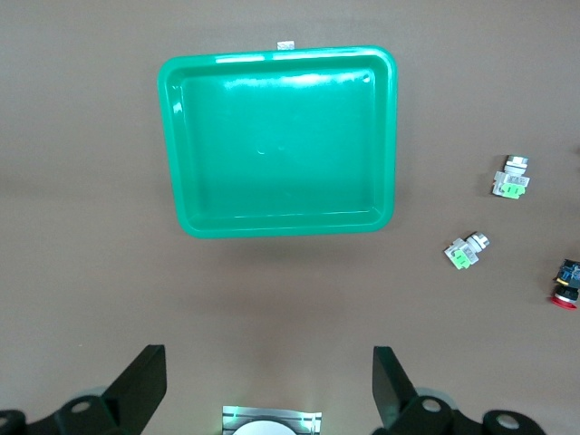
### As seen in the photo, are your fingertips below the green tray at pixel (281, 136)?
yes

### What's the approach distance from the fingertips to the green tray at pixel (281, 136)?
~38.1 centimetres

